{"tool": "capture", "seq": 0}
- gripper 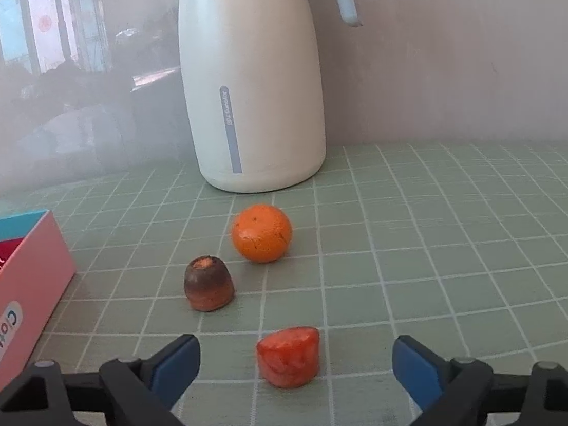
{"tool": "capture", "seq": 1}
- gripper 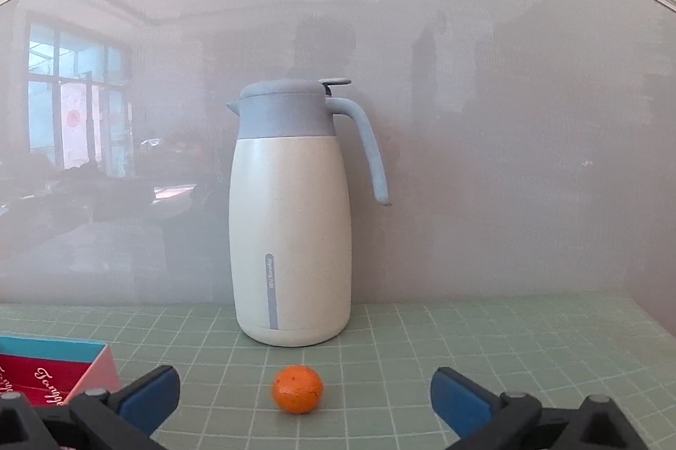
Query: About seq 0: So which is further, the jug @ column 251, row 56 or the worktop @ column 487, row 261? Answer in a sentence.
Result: That's the jug.
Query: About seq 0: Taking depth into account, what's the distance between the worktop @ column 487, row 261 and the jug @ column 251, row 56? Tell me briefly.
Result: approx 23.8 cm
